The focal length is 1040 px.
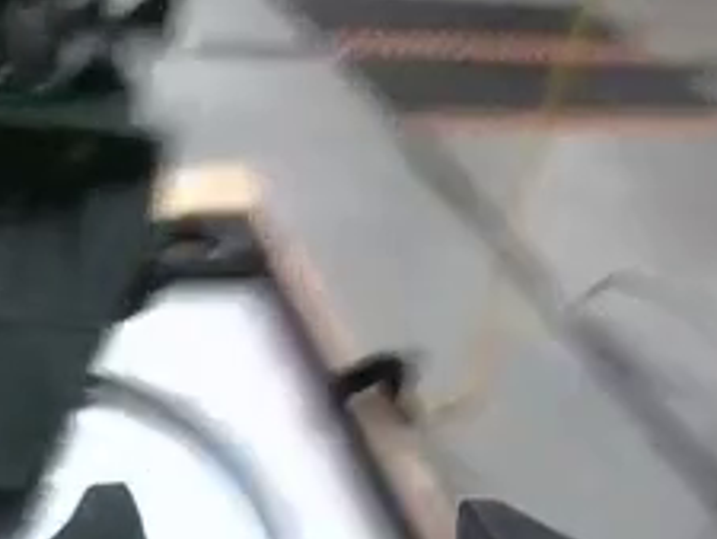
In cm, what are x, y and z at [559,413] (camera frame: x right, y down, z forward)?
(42.5, 31.3, 228.4)

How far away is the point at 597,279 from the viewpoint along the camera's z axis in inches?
110.19

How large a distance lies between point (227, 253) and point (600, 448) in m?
1.55

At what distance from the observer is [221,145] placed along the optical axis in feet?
9.38

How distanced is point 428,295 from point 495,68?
1.50 m

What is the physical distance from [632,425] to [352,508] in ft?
5.79

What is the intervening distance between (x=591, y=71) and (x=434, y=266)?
1.66 meters

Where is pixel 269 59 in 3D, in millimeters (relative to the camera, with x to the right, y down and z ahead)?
(-300, -679, 3401)

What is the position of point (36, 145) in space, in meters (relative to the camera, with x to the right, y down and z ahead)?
(-0.063, -0.025, 0.198)

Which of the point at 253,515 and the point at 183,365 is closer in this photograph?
the point at 253,515

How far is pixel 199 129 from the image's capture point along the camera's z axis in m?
2.90

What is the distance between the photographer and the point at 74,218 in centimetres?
20.3

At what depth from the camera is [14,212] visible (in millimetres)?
198

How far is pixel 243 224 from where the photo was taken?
2.877 feet

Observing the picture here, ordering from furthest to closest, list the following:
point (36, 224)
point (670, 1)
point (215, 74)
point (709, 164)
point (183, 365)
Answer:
point (670, 1), point (709, 164), point (215, 74), point (183, 365), point (36, 224)

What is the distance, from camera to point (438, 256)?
268.7 centimetres

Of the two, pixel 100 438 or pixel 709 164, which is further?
pixel 709 164

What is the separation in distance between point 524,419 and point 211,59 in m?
1.67

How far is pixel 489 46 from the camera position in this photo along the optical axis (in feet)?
12.90

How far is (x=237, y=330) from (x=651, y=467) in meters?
1.63

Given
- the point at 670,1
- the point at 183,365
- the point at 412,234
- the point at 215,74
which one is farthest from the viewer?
the point at 670,1

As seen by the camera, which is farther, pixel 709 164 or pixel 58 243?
pixel 709 164

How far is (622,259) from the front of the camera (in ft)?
9.55
